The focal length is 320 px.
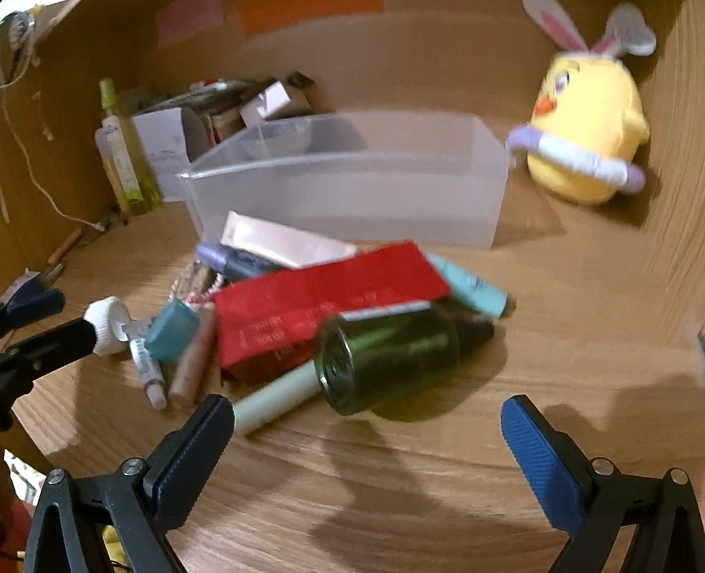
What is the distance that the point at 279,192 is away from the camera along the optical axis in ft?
0.746

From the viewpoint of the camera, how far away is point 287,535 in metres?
0.099

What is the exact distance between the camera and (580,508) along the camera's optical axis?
0.149ft

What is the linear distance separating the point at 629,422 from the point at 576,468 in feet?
0.354

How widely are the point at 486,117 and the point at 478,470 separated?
1.363 feet

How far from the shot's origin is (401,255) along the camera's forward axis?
18.7cm

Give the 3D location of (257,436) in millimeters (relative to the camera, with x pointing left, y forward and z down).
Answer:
(46, 136, 71)

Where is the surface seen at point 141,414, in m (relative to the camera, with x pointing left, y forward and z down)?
(0.126, 0.148, 0.072)

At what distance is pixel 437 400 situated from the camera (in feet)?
0.467

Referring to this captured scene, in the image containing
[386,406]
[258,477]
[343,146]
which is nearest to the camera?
[258,477]

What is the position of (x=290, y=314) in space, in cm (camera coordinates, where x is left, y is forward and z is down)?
(3.1, 15.9, 1.4)

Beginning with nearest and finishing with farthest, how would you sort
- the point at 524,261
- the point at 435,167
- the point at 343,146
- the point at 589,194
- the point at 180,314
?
the point at 180,314
the point at 435,167
the point at 524,261
the point at 589,194
the point at 343,146

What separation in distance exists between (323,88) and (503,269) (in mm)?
358

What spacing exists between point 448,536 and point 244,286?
0.532 ft

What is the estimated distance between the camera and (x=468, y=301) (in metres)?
0.176

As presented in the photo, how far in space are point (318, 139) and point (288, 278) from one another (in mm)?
232

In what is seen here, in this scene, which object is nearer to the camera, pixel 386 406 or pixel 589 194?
pixel 386 406

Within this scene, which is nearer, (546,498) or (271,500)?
(546,498)

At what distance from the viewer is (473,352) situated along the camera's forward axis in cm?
16.0

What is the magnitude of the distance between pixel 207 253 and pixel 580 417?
26.2 centimetres

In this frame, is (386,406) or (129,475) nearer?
(129,475)

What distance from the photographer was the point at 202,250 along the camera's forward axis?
0.227 m

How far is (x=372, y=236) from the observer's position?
24.6 cm
